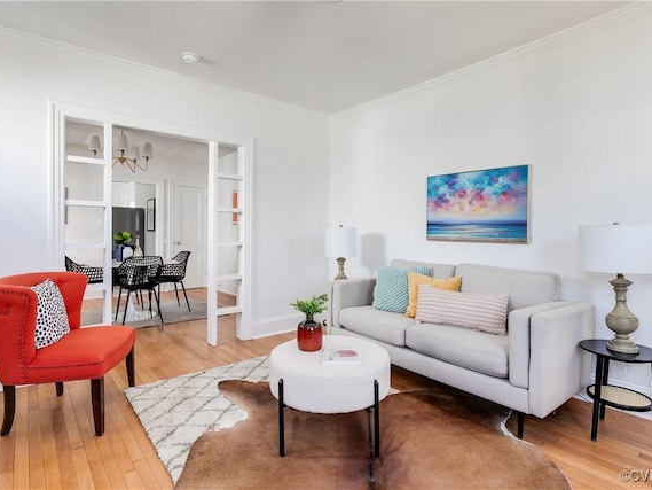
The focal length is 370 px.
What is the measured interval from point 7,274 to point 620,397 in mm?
4211

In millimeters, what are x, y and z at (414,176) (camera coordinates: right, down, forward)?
(904, -706, 3844)

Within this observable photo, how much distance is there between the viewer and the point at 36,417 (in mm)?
2354

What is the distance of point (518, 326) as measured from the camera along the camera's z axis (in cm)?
209

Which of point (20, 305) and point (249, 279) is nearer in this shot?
point (20, 305)

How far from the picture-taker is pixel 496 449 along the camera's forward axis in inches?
79.3

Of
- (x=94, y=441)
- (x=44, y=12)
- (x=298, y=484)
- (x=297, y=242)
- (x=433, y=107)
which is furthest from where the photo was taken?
(x=297, y=242)

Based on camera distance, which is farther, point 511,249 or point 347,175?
point 347,175

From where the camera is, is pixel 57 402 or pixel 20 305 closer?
pixel 20 305

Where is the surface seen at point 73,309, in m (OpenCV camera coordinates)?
(-1.78, 0.45, 2.64)

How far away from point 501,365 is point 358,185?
2751 millimetres

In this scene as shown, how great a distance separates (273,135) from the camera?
14.0 ft

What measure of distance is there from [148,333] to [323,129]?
10.5 feet

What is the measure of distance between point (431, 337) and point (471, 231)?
3.99 feet

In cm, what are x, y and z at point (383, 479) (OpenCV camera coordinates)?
(27, 110, 177)

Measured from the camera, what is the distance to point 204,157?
7091 millimetres

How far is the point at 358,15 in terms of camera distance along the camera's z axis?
2.53 metres

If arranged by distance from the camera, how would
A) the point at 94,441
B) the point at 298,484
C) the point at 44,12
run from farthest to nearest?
the point at 44,12
the point at 94,441
the point at 298,484

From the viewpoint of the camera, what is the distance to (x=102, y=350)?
219 cm

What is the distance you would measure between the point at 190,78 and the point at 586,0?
320 centimetres

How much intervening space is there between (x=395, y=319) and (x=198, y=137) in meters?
2.57

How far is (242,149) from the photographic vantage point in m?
4.05

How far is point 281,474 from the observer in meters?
1.79
